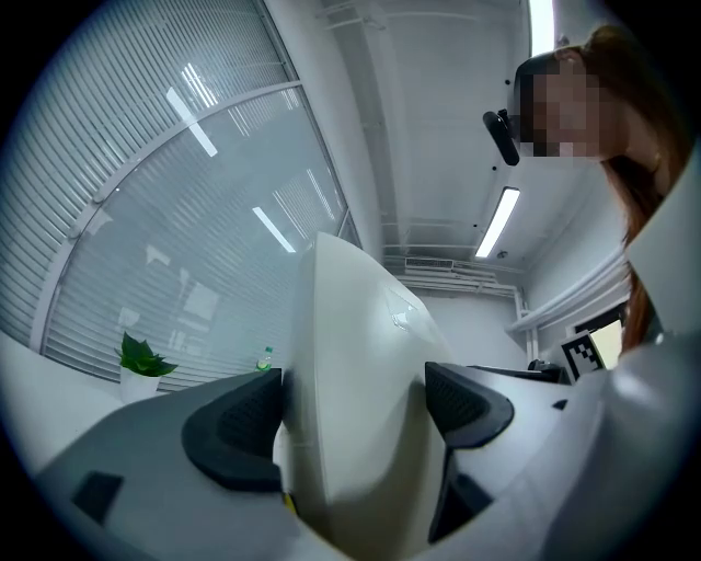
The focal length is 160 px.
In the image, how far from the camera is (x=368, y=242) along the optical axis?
2.245 m

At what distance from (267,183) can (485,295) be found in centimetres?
408.6

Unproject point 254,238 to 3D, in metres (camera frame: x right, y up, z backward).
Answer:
(-0.413, 0.190, -0.633)

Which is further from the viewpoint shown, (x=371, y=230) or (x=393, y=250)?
(x=393, y=250)

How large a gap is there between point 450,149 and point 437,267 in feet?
6.191

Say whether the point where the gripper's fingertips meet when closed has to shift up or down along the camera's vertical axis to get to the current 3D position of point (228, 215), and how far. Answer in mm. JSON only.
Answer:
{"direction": "up", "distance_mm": 303}

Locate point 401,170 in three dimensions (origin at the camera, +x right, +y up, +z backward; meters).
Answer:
(0.656, 1.493, -1.899)

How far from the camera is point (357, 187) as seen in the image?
1647 millimetres

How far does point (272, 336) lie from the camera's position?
0.767 m

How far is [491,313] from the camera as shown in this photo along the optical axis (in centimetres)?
276.6

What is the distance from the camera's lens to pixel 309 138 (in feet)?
2.788

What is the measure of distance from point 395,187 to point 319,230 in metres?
1.706

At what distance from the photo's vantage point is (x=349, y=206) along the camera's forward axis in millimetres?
1516

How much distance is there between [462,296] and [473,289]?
0.403m

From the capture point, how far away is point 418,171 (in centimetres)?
188.1

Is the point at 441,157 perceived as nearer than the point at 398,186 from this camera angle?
Yes

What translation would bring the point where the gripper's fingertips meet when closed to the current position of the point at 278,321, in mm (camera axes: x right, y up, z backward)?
(-389, -149, -700)

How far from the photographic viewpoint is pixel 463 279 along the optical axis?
2.747 m

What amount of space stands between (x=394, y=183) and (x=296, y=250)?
1954 millimetres

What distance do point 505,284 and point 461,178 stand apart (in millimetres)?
2250

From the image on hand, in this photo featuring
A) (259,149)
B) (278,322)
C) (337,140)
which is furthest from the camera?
(337,140)

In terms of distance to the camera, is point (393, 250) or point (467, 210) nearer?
point (467, 210)

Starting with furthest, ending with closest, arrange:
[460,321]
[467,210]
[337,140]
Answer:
1. [460,321]
2. [467,210]
3. [337,140]

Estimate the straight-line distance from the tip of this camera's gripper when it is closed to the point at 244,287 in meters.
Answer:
0.671

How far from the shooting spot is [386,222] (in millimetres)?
2917

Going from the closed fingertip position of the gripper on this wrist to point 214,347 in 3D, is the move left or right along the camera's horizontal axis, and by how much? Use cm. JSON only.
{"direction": "left", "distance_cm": 51.3}

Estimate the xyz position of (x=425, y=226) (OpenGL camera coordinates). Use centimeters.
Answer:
(127.5, 98.3, -264.9)
